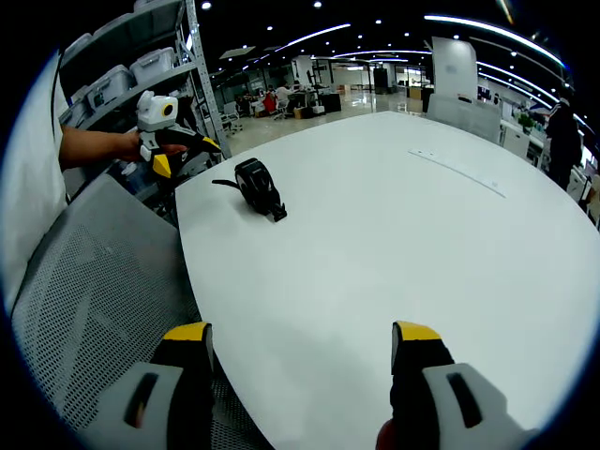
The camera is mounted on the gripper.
camera range to the point at x=269, y=70 (mm): 4543
the point at x=285, y=271 z-depth (mm): 240
the point at x=140, y=237 depth (mm): 229
the point at x=408, y=277 depth from viewpoint (mm): 203
farther object (the point at x=289, y=70 | the point at x=283, y=307): point at x=289, y=70
the point at x=222, y=306 distance from viewpoint (mm): 214
